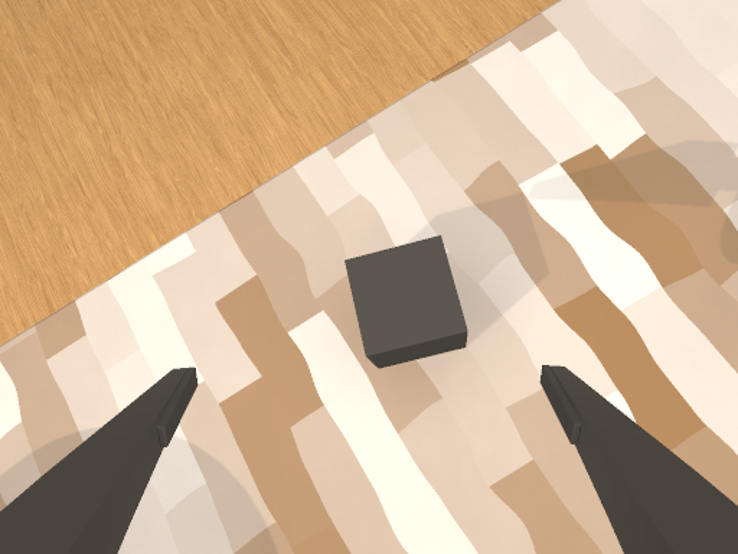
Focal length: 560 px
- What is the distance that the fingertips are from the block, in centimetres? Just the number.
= 7.2
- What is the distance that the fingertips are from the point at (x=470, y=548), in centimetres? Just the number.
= 12.0
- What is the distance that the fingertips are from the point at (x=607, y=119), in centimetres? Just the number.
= 19.0
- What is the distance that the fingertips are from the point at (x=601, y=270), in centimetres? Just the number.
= 14.5
